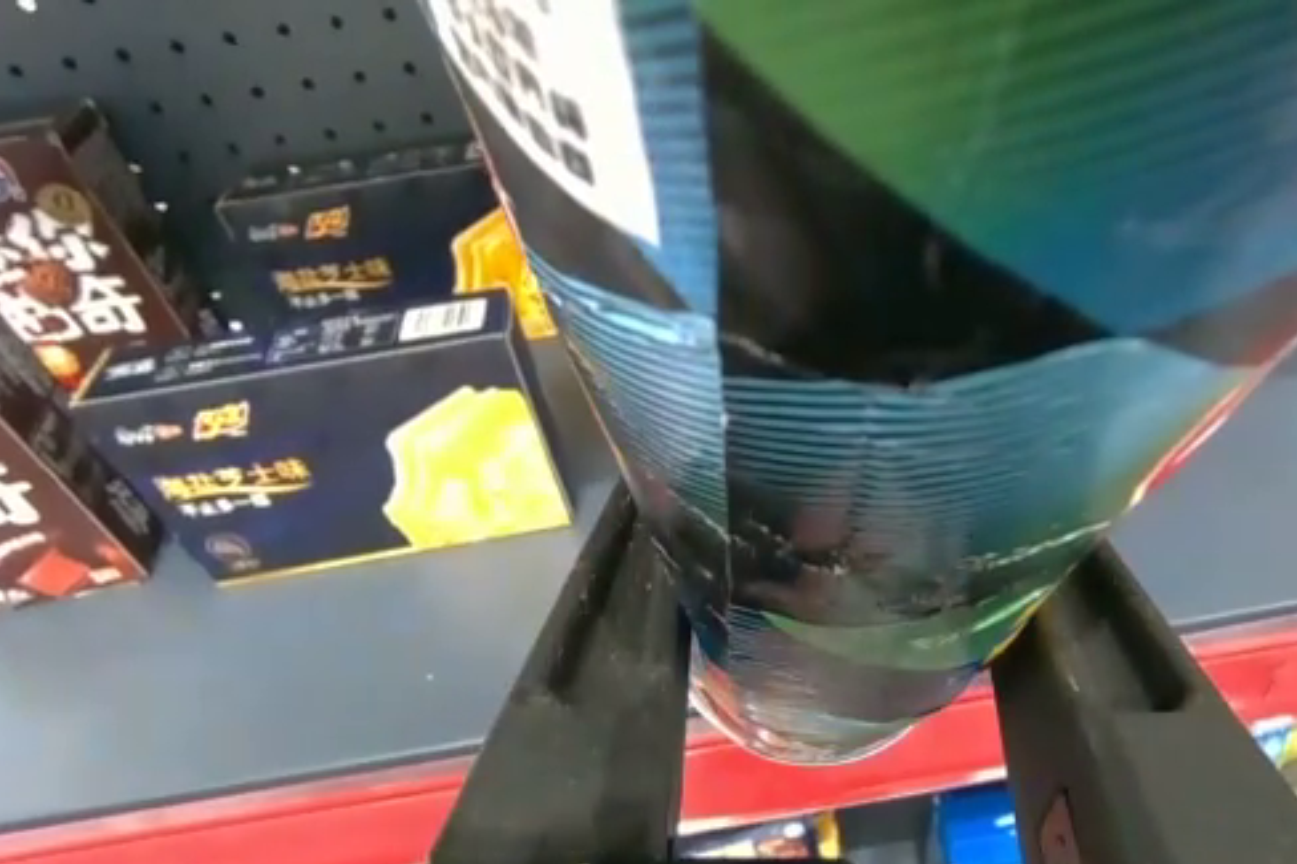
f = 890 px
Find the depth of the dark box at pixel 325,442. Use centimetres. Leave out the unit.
33.1

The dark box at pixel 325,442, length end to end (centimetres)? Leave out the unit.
15.5

